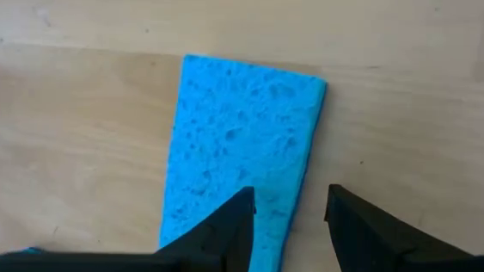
tcp to the light-blue sponge at pixel x=249, y=105 along the approach axis, how far
In meters, please. Just the number.
0.018
How far to the side of the end effector does the light-blue sponge at pixel x=249, y=105 lie (meters)? Just the number. Positive means left.
+0.016
